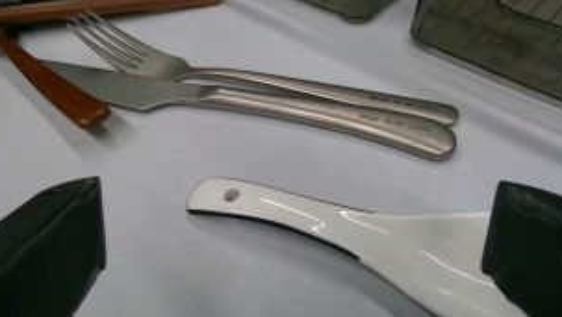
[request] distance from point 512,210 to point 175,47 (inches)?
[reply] Around 7.4 in
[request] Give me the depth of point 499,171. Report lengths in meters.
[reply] Around 0.160 m
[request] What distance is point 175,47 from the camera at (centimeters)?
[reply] Around 22.1 cm
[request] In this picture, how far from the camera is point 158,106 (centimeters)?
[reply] Around 19.2 cm
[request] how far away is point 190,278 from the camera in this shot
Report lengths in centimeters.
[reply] Around 13.7 cm
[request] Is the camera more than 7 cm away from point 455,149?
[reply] Yes
